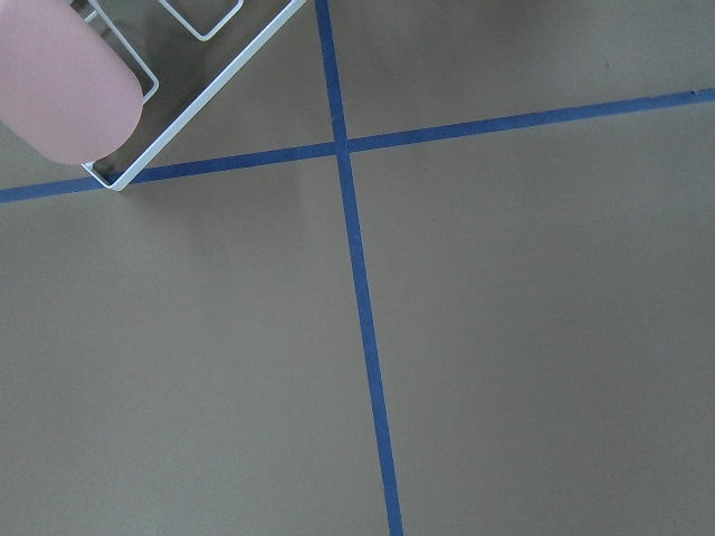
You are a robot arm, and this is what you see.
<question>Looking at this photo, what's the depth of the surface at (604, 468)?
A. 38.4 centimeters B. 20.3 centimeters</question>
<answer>A.</answer>
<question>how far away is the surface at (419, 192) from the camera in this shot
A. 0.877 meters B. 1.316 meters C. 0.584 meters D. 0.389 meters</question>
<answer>D.</answer>
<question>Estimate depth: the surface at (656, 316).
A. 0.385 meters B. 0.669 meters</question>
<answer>A.</answer>
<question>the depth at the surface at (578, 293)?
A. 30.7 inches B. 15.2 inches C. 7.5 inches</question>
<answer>B.</answer>
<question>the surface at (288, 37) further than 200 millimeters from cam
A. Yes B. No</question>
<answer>A.</answer>
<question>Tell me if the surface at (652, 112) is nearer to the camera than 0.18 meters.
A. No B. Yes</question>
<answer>A.</answer>
